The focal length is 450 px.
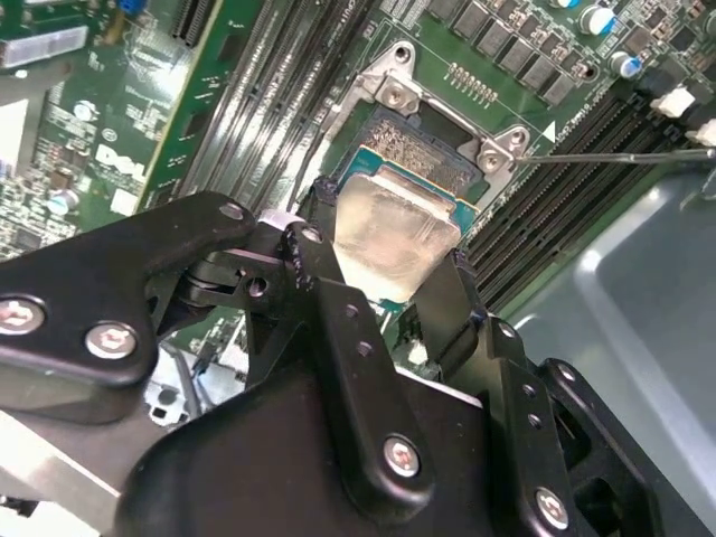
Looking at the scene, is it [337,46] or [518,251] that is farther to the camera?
[518,251]

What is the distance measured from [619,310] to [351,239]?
0.12 m

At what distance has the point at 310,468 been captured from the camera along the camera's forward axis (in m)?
0.06

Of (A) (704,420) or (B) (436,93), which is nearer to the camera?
(A) (704,420)

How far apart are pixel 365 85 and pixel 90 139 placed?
114mm

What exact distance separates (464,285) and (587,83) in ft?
0.31

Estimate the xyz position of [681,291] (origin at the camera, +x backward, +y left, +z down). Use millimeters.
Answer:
(-160, -119, 9)

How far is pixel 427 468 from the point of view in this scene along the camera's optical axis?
0.06 m

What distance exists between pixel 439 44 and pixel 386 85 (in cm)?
2.3

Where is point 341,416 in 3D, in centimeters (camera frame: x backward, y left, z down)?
(-6.6, 0.2, 2.2)

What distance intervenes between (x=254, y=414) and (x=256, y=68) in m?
0.14

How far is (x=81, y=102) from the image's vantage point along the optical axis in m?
0.17

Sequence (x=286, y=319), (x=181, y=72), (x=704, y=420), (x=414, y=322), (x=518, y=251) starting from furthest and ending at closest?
(x=414, y=322), (x=518, y=251), (x=181, y=72), (x=704, y=420), (x=286, y=319)

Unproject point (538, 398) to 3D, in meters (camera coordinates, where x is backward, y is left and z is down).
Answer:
(-0.093, -0.039, 0.028)

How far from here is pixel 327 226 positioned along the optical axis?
0.422 feet

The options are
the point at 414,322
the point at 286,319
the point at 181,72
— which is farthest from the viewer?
the point at 414,322

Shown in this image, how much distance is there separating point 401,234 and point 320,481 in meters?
0.10

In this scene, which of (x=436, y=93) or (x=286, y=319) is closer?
(x=286, y=319)

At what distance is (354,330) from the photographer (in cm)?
8.2

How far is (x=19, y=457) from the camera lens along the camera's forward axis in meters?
0.06

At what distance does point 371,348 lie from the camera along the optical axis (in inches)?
3.18

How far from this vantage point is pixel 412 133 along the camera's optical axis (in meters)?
0.17

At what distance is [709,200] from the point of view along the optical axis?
0.545 ft
